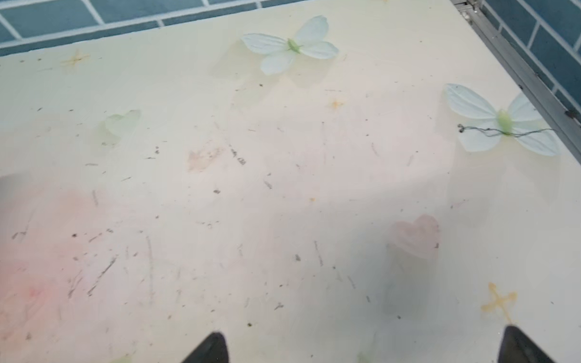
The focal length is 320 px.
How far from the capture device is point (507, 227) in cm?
21.7

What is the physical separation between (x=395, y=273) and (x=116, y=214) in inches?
8.91

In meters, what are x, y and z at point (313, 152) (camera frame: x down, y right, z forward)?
(-0.024, 0.024, 0.289)

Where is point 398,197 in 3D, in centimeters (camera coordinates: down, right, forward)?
(1.2, 8.8, 24.9)

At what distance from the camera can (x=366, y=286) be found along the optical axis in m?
0.221

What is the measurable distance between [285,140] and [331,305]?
0.143 metres

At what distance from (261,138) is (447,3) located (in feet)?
0.958

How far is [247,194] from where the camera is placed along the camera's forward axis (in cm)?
28.1

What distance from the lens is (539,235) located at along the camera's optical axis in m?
0.208

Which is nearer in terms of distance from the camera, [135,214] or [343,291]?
[343,291]

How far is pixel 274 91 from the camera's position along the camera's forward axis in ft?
1.121

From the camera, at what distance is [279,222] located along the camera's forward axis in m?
0.261

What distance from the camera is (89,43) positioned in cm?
44.5

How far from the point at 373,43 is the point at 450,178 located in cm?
18.5

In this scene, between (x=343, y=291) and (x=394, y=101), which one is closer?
(x=343, y=291)

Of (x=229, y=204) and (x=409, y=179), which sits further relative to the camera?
(x=229, y=204)

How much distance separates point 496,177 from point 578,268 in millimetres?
82

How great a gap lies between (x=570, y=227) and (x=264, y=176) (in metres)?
0.244

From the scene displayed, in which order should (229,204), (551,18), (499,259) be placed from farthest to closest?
(551,18) > (229,204) > (499,259)

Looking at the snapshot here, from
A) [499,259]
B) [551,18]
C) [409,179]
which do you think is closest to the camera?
[499,259]

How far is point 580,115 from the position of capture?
11.54 inches

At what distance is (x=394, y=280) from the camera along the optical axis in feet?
0.715

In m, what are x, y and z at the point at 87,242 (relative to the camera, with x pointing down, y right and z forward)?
(0.042, -0.149, 0.288)
